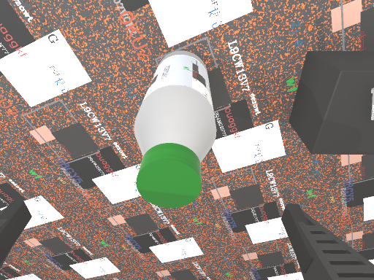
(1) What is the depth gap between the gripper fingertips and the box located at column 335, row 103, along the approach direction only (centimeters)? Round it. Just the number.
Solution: 10
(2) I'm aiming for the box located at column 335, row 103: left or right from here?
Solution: right
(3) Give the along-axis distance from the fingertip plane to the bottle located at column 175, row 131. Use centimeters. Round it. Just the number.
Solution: 4
